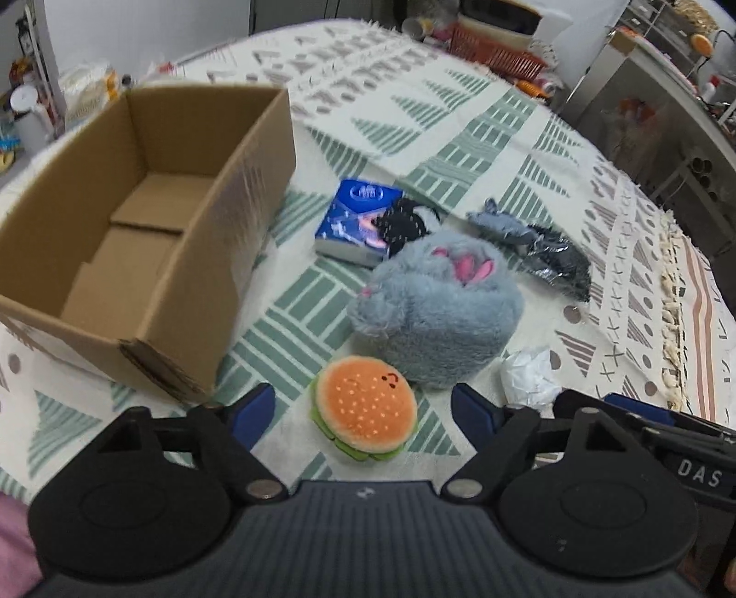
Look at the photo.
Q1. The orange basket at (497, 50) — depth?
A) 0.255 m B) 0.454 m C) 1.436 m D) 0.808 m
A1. B)

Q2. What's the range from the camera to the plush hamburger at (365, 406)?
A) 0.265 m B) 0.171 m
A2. B)

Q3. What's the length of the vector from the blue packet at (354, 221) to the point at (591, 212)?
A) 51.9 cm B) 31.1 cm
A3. B)

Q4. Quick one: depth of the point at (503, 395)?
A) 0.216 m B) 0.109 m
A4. A)

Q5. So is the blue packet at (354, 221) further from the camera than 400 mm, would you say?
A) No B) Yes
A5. A)

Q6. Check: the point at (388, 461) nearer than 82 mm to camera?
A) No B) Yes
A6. A)

